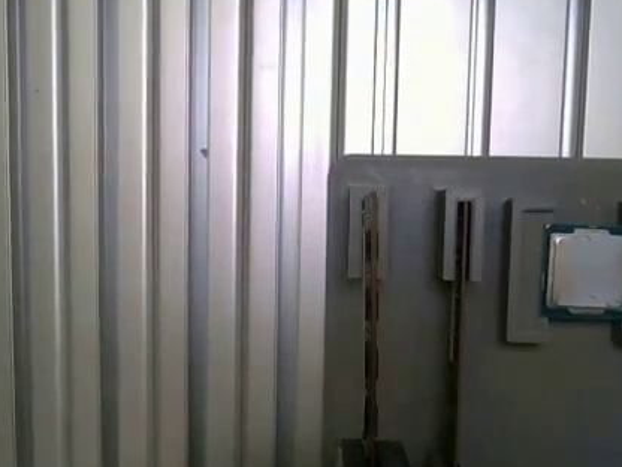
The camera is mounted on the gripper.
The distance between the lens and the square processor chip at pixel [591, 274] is 9 inches.
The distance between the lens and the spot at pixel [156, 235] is 10 inches.
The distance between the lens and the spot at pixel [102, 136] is 10 inches.
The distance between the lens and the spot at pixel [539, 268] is 9 inches.
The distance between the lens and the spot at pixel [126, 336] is 10 inches.
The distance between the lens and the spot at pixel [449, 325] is 10 inches.
